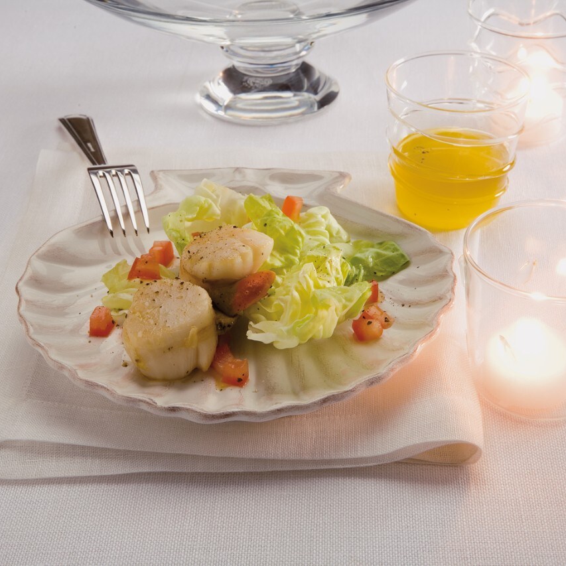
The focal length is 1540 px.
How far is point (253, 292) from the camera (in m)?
0.736
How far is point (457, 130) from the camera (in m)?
0.834
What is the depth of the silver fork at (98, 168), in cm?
85.4
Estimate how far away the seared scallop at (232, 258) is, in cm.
73.5
